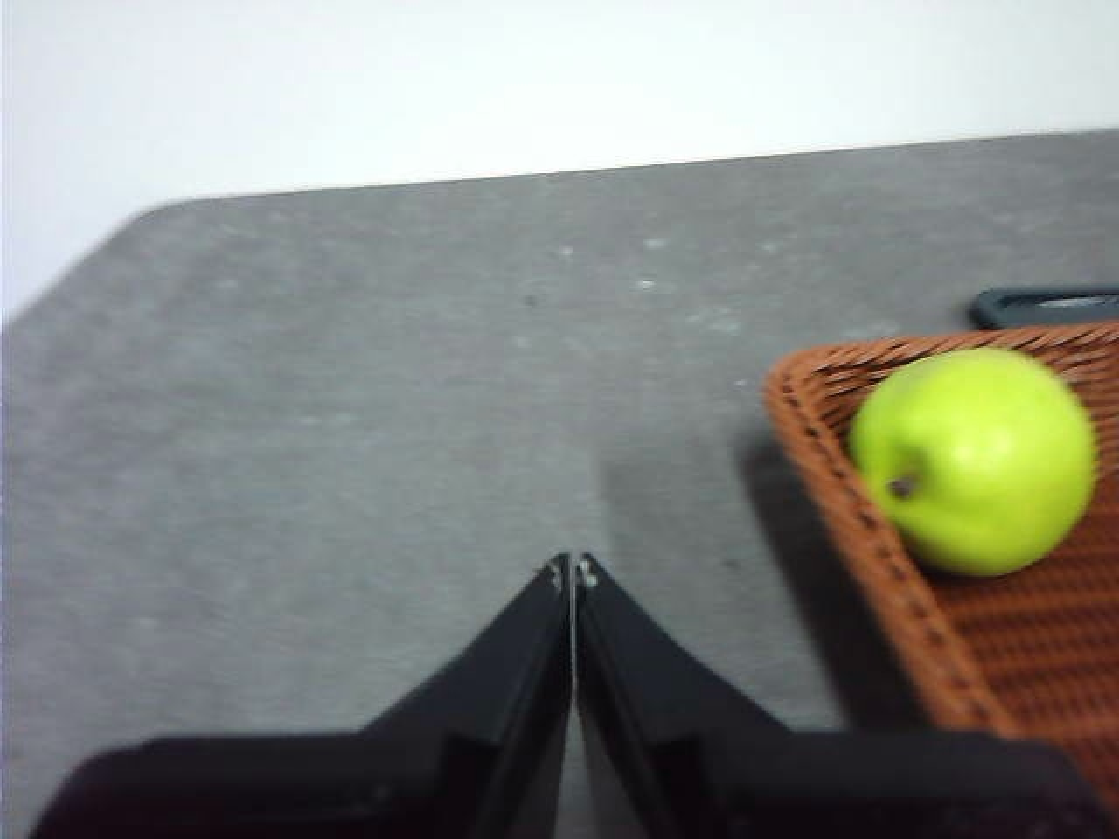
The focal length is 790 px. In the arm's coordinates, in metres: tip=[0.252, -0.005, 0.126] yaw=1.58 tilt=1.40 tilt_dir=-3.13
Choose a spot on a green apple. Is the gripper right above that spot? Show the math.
Green apple: at (973, 444)
Where the gripper would land: below the picture
Offset right in the picture ≈ 0.118 m
Offset up in the picture ≈ 0.098 m
Picture right, in the arm's axes = (cos(yaw), sin(yaw)) = (cos(1.58), sin(1.58)) = (-0.009, 1.000)
Picture up, in the arm's axes = (-sin(yaw), cos(yaw)) = (-1.000, -0.009)
Move = offset right × picture right + offset up × picture up = 0.118 × (-0.009, 1.000) + 0.098 × (-1.000, -0.009) = (-0.099, 0.117) m
New position = tip + move = (0.252, -0.005) + (-0.099, 0.117) = (0.153, 0.112) m
Length of the move = √((-0.099)² + 0.117²) = 0.153 m
Lined up (within 0.02 m)? 0.153 ≥ 0.02, so no
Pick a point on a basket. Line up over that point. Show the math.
Basket: at (1011, 656)
Where the gripper would land: below the picture
Offset right in the picture ≈ 0.134 m
Offset up in the picture ≈ 0.073 m
Picture right, in the arm's axes = (cos(yaw), sin(yaw)) = (cos(1.58), sin(1.58)) = (-0.009, 1.000)
Picture up, in the arm's axes = (-sin(yaw), cos(yaw)) = (-1.000, -0.009)
Move = offset right × picture right + offset up × picture up = 0.134 × (-0.009, 1.000) + 0.073 × (-1.000, -0.009) = (-0.074, 0.133) m
New position = tip + move = (0.252, -0.005) + (-0.074, 0.133) = (0.178, 0.128) m
Length of the move = √((-0.074)² + 0.133²) = 0.152 m
Lined up before the move (within 0.02 m)? 0.152 ≥ 0.02, so no
